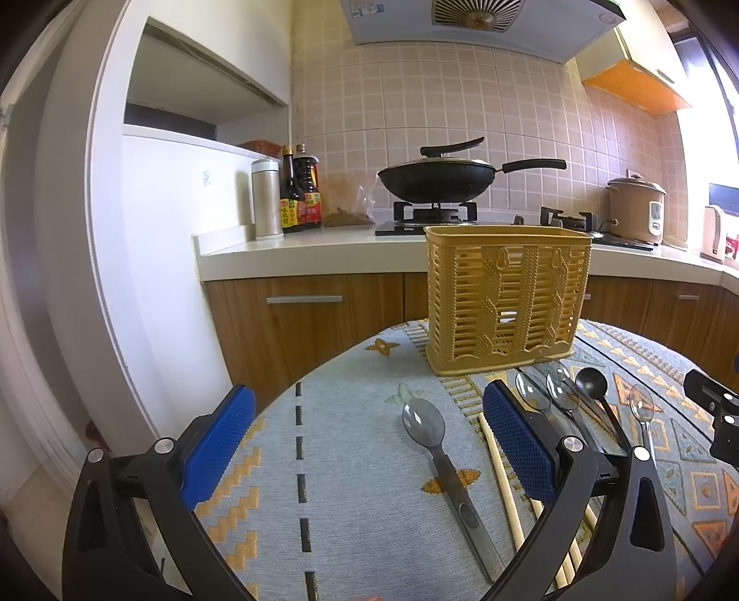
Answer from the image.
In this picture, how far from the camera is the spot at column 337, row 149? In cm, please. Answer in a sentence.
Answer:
Along the camera's viewing axis, the spot at column 337, row 149 is 91.3 cm out.
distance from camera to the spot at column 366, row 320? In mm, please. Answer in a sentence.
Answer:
The depth of the spot at column 366, row 320 is 496 mm.
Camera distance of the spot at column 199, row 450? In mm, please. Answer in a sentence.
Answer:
The range from the camera to the spot at column 199, row 450 is 67 mm.
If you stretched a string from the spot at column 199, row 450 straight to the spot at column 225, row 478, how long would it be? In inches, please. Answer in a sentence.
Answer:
Measured in 3D, the distance from the spot at column 199, row 450 to the spot at column 225, row 478 is 5.8 in.
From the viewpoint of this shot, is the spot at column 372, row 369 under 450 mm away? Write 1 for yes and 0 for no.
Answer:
1
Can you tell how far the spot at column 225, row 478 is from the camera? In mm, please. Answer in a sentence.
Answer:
The spot at column 225, row 478 is at a depth of 169 mm.
